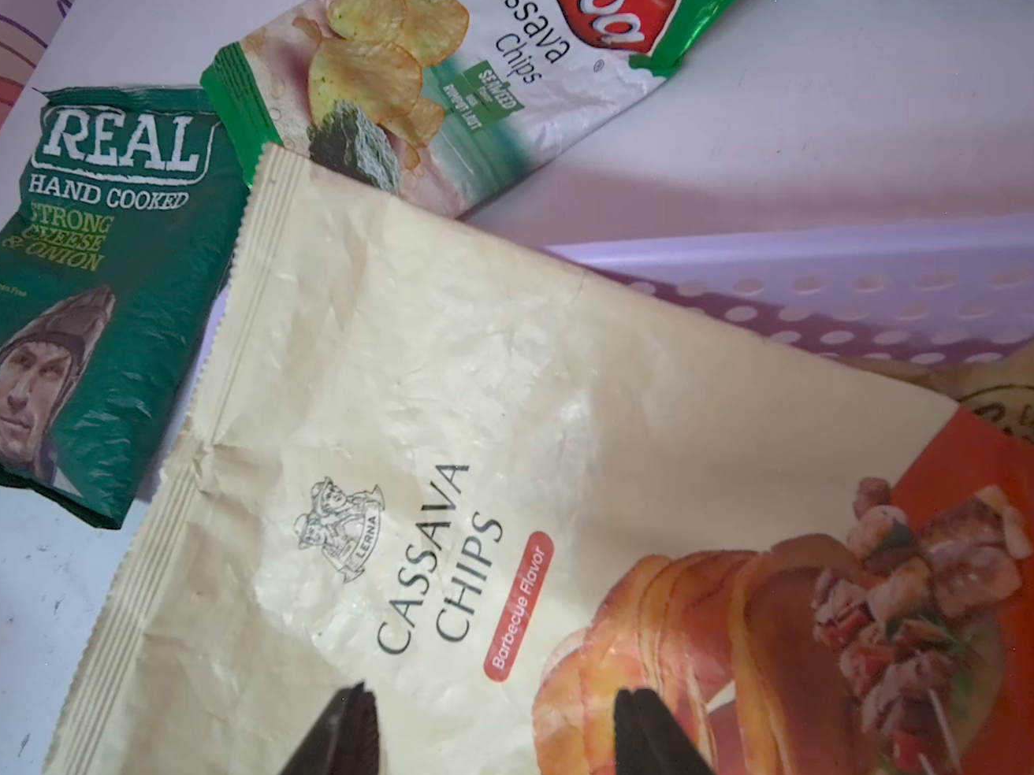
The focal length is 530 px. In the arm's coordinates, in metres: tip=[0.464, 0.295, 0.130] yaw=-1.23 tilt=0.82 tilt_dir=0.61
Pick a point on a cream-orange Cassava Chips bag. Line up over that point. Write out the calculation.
Cream-orange Cassava Chips bag: at (511, 496)
Where the gripper would land: (565, 682)
Gap right in the image ≈ -0.013 m
Gap up in the image ≈ 0.047 m
Image right, in the arm's axes = (cos(yaw), sin(yaw)) = (cos(-1.23), sin(-1.23)) = (0.334, -0.942)
Image up, in the arm's axes = (-sin(yaw), cos(yaw)) = (0.942, 0.334)
Move = gap right * image right + gap up * image up = -0.013 * (0.334, -0.942) + 0.047 * (0.942, 0.334) = (0.040, 0.028) m
Target = tip + move = (0.464, 0.295) + (0.040, 0.028) = (0.504, 0.323) m
Length of the move = sqrt(0.040^2 + 0.028^2) = 0.049 m
Already lined up (within 0.02 m)? 0.049 >= 0.02, so no
